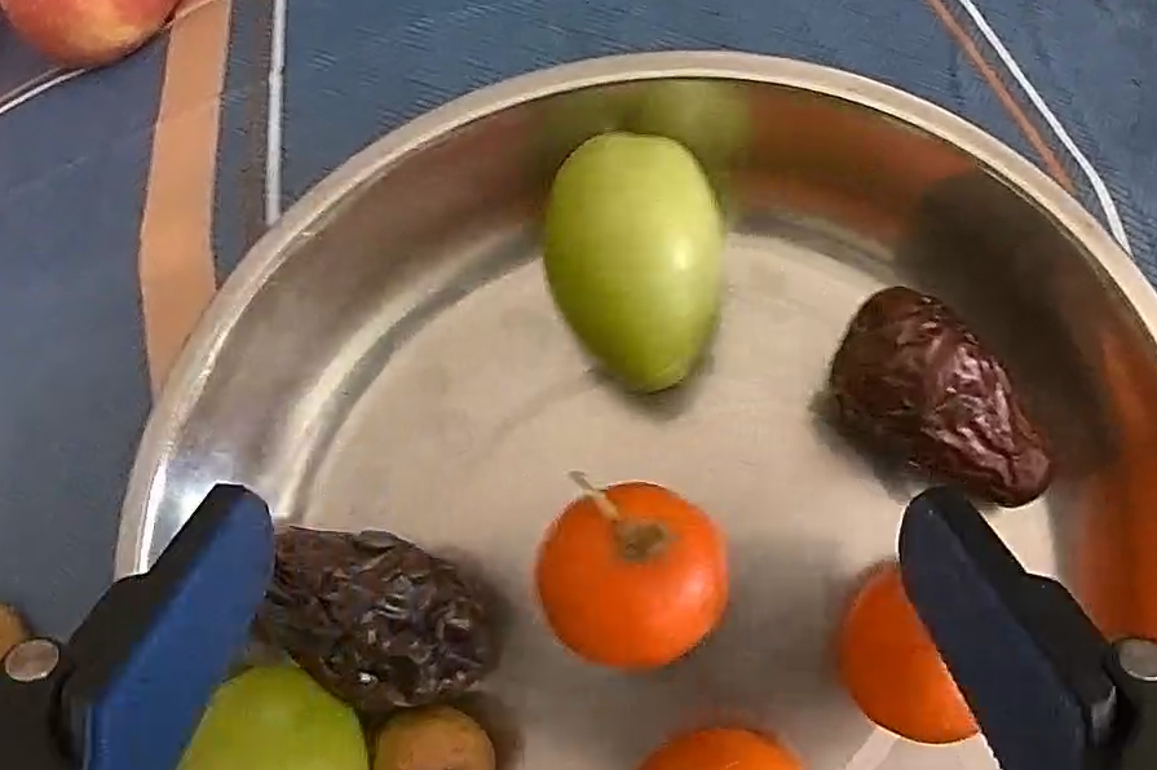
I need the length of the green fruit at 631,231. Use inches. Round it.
2
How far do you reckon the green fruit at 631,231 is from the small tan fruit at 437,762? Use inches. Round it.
4
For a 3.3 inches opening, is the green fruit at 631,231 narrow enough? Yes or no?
yes
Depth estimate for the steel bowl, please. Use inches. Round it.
7
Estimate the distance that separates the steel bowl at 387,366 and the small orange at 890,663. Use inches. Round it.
5
